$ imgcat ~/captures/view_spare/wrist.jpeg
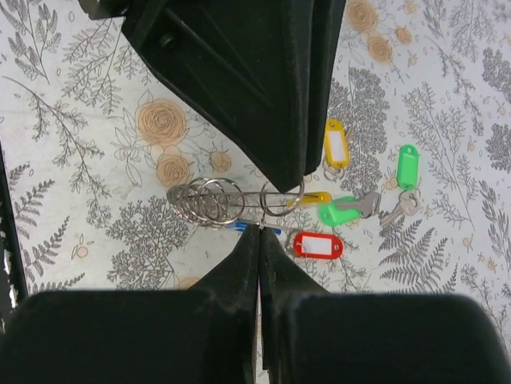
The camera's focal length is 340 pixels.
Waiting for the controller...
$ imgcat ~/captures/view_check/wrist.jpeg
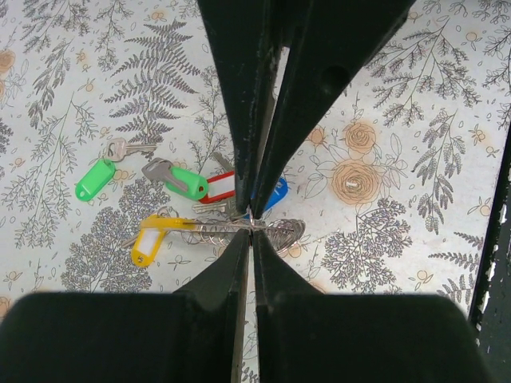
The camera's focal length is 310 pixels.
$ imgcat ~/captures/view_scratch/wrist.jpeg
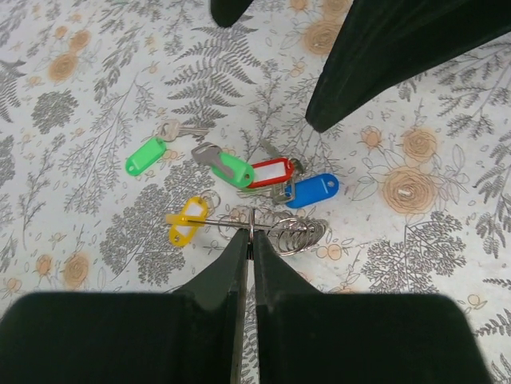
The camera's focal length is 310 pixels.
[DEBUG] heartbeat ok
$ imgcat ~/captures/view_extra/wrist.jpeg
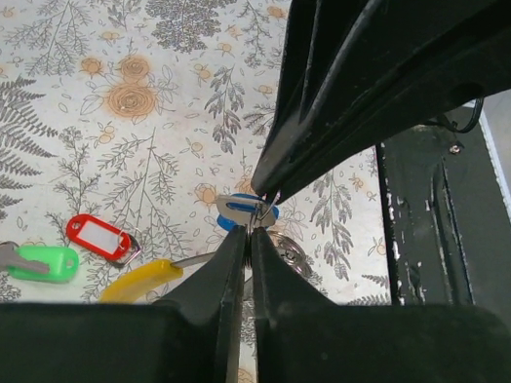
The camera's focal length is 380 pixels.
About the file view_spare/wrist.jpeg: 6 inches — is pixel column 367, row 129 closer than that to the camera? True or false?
false

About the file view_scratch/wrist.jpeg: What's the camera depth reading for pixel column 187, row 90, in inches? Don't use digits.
thirteen inches

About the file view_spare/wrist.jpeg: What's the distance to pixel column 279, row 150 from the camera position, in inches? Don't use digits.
five inches

